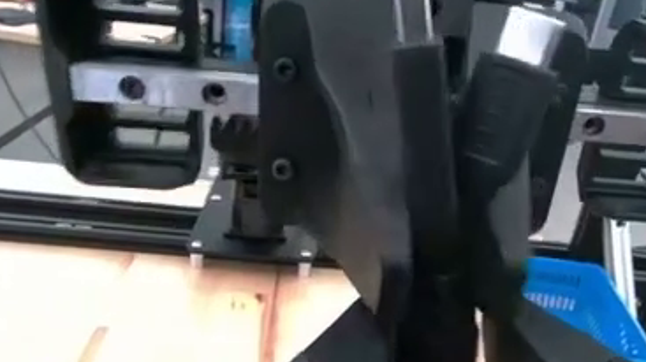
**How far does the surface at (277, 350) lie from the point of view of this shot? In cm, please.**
Approx. 47.9 cm.

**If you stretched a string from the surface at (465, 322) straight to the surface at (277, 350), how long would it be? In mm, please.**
Approx. 409 mm.

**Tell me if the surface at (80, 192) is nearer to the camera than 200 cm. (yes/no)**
Yes.

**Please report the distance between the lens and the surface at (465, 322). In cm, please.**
Approx. 9.2 cm.

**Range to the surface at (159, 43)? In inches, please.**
Approx. 6.3 in.

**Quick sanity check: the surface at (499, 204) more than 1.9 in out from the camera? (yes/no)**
Yes.

